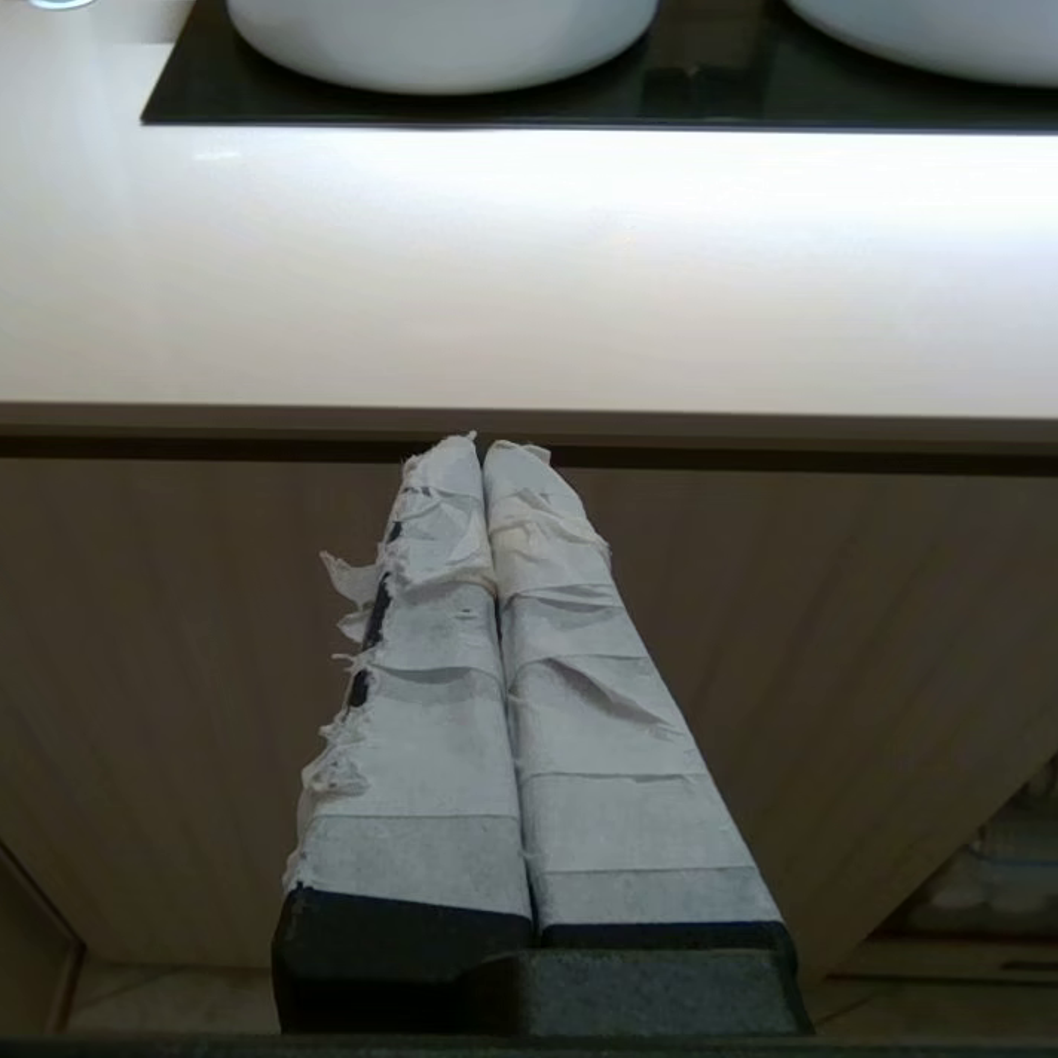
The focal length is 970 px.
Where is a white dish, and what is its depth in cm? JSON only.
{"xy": [428, 42], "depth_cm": 62.7}
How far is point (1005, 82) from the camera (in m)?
0.65
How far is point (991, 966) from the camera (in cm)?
109.5
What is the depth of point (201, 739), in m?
0.71
